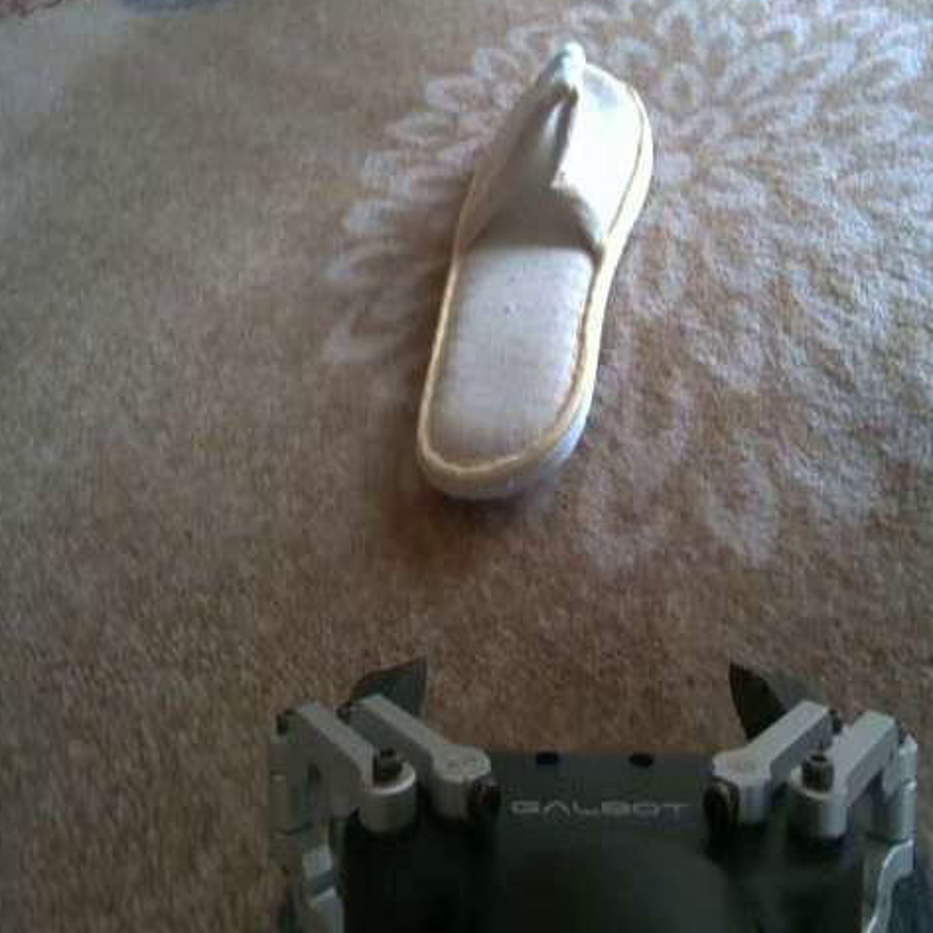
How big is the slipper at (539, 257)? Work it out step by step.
Real size ≈ 23.7 cm
Opposite edges: (475, 498), (590, 66)
Apparent size = sqrt((590 - 475)^2 + (498 - 66)^2) = 447 px
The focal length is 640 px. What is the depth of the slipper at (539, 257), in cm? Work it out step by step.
Distance from the camera = focal length * real size / apparent size = 640 * 23.7 / 447 = 33.9 cm
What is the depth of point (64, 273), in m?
0.440
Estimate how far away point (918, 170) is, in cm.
35.5
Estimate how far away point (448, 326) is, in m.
0.323
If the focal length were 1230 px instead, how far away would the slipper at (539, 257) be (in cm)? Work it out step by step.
Distance from the camera = focal length * real size / apparent size = 1230 * 23.7 / 447 = 65.2 cm
